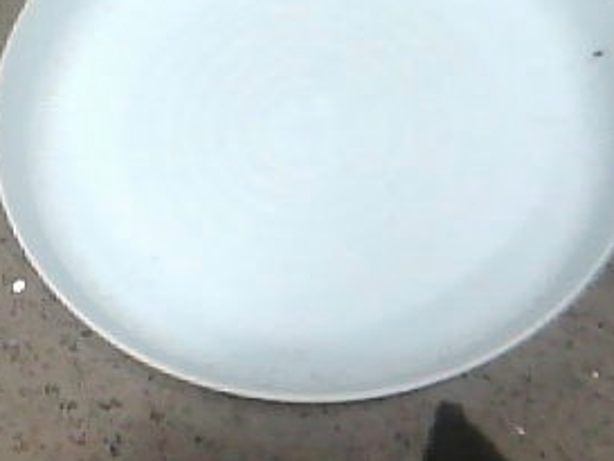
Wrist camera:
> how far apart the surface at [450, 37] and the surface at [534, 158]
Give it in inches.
The distance is about 1.9in.
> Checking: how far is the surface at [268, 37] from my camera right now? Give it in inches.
Around 13.5in.
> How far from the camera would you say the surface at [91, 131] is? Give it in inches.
Close to 12.9in.
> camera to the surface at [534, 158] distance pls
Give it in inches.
12.7in or so.
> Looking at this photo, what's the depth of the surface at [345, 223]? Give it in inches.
It's roughly 12.4in from the lens.
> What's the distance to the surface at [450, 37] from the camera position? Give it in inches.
The surface at [450, 37] sits about 13.5in away.
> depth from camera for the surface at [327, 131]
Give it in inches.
12.9in.
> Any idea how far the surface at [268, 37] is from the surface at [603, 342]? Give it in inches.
Around 5.2in, point to point.
